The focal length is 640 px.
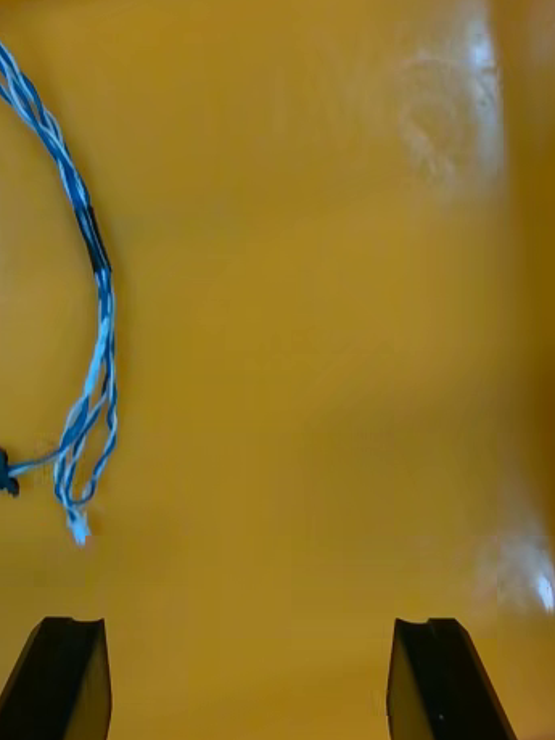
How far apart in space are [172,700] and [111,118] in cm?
18.3

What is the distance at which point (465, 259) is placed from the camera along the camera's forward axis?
0.186 m

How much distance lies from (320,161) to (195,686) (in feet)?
0.560

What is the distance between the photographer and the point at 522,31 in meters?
0.172

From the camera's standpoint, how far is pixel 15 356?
0.586 feet

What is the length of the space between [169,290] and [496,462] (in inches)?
4.51

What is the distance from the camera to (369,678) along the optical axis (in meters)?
0.220

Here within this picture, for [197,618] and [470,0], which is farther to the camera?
[197,618]

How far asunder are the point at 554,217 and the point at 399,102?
0.057m

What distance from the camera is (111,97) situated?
16.4 centimetres

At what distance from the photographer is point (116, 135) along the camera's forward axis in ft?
0.546

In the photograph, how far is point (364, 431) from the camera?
196 mm

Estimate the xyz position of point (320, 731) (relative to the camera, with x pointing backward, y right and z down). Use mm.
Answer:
(-223, 15, 123)

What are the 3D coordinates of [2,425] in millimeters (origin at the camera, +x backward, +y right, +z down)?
(-183, -80, 16)

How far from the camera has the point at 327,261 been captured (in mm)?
181

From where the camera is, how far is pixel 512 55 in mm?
173

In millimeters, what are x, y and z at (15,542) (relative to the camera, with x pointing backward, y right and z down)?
(-193, -80, 53)

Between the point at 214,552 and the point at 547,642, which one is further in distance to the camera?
the point at 547,642

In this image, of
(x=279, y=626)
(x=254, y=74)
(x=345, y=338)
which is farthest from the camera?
(x=279, y=626)

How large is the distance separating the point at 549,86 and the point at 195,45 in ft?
0.328

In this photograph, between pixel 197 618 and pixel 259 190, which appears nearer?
pixel 259 190

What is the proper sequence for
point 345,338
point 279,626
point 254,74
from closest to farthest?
point 254,74
point 345,338
point 279,626

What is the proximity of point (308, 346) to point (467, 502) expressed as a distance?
73 mm
